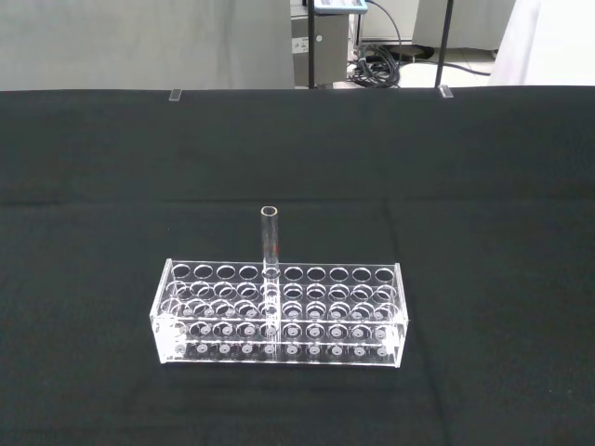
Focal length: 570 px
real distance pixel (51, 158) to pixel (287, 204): 38.5 cm
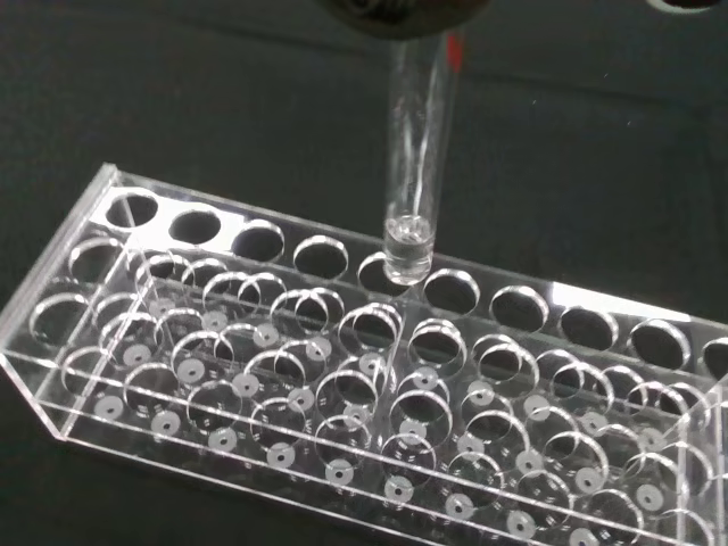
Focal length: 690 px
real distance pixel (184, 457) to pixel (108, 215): 9.8 cm
